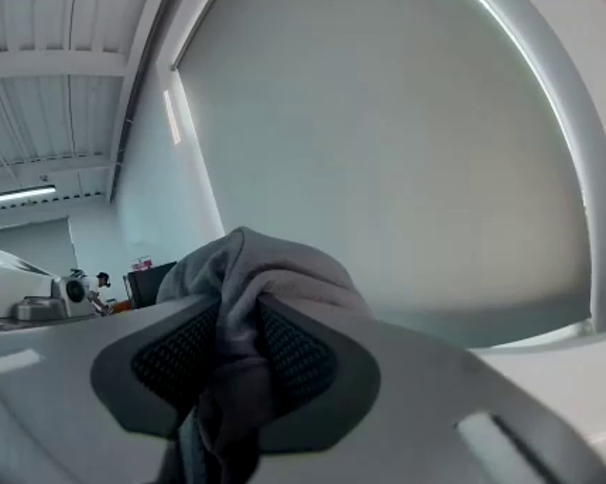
Does the spot at (147, 192) fall at a range of less than 700 mm from the camera? Answer yes or no. no
Estimate how far from the lens the spot at (403, 322) is. (Unit: mm) roughly 814 mm
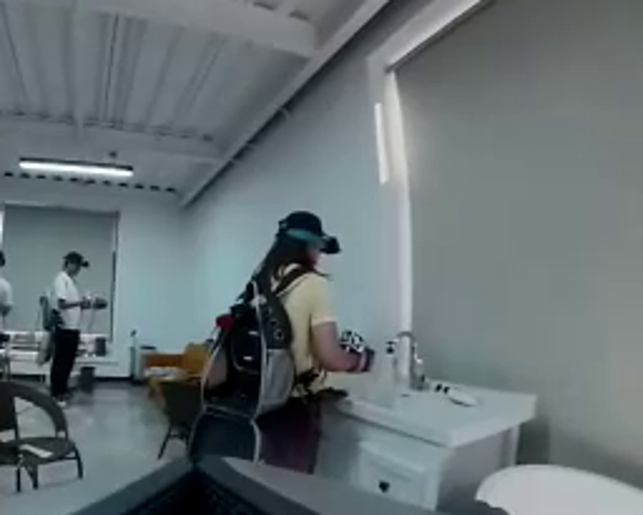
Does the spot at (227, 204) fall at a range of less than 1700 mm from the camera? Answer yes or no. no
Estimate how far from the lens the spot at (242, 129) is. (Unit: mm) roughly 3460 mm
